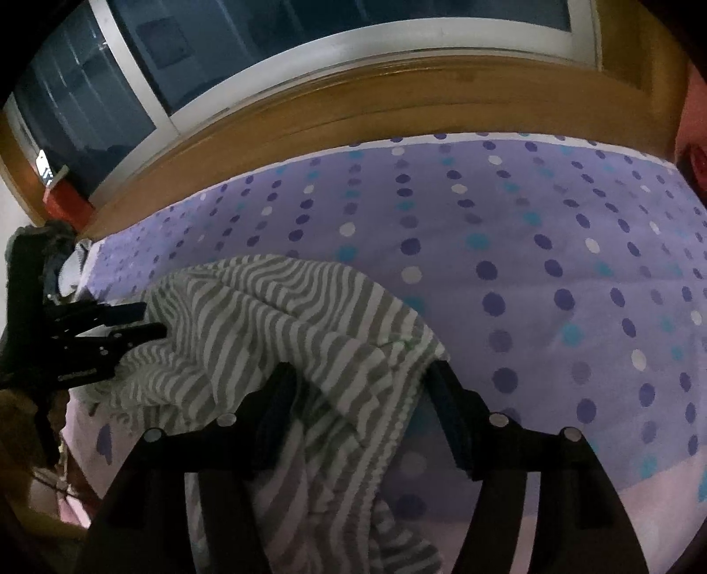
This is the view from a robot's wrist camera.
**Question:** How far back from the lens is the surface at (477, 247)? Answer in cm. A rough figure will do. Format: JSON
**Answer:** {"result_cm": 14}

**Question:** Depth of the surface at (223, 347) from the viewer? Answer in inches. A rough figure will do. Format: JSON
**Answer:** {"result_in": 5}

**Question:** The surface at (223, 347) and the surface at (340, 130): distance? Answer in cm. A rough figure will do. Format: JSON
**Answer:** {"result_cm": 23}

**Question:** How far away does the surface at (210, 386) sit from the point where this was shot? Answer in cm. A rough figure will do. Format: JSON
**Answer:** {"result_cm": 13}

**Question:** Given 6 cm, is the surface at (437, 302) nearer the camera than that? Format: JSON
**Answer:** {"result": false}

